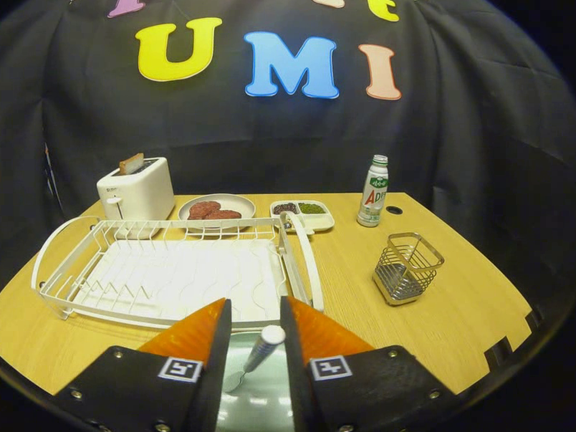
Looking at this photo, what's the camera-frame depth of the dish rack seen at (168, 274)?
0.367 meters
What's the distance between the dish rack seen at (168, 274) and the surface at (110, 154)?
0.644 meters
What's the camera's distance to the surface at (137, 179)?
0.399 meters
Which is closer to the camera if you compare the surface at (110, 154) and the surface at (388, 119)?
the surface at (110, 154)
